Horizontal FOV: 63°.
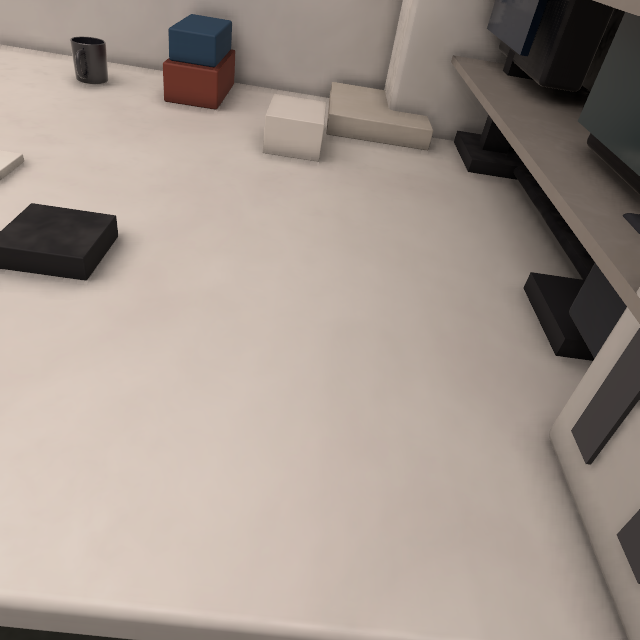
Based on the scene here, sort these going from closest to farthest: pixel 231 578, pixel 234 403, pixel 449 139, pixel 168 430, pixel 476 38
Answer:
pixel 231 578 < pixel 168 430 < pixel 234 403 < pixel 476 38 < pixel 449 139

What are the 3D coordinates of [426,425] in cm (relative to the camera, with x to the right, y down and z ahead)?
(11.5, 11.3, 56.4)

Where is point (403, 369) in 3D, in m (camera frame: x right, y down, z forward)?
(0.100, 0.059, 0.630)

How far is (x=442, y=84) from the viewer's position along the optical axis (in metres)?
1.278

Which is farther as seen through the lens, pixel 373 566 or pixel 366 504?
pixel 366 504

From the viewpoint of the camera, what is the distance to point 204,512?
1.470 ft

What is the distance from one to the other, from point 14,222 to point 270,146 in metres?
0.552

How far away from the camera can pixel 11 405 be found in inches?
19.94

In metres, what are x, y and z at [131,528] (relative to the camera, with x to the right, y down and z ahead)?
(-0.154, 0.170, 0.428)

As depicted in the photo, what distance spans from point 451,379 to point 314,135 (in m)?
0.658

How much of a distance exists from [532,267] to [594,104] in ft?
0.900

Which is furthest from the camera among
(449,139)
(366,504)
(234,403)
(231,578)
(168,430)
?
(449,139)

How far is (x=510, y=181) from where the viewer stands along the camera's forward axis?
118.5 centimetres

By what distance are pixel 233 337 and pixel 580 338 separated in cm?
44.6

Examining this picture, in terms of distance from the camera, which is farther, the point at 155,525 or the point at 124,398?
the point at 124,398

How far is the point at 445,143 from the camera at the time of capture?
1333mm

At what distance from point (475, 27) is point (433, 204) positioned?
49.7 cm

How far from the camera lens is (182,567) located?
409 mm

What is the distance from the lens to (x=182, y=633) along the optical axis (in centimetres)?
39.2

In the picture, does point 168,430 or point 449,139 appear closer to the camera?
point 168,430

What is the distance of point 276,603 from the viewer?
39.8cm

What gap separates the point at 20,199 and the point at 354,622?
76.6cm

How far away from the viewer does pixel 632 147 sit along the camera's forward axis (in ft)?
1.936
